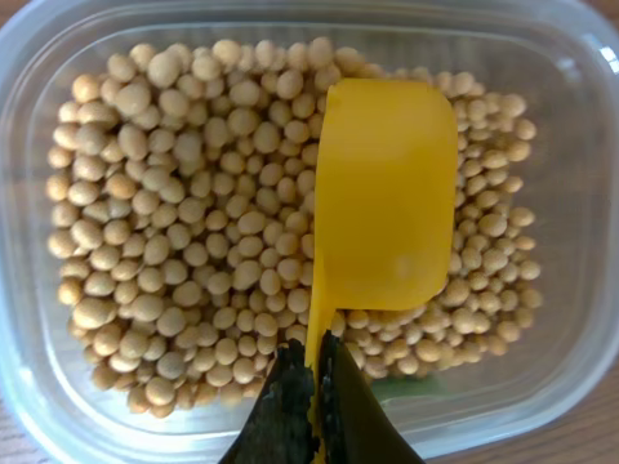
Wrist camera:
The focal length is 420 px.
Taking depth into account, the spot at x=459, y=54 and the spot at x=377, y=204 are 106mm apart.
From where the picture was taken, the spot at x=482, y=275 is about 137mm away.
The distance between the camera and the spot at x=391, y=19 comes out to 161mm.
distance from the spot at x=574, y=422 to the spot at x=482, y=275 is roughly 144mm
